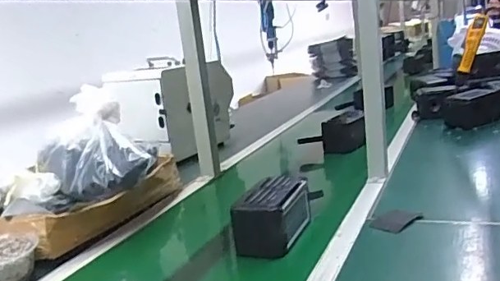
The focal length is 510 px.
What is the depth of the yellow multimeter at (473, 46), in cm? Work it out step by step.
Edges: (483, 13), (460, 73)
Actual size: about 18.3 cm
Apparent size = sqrt((483 - 460)^2 + (73 - 13)^2) = 64 px
Depth = focal length * actual size / apparent size = 510 * 18.3 / 64 = 145.8 cm
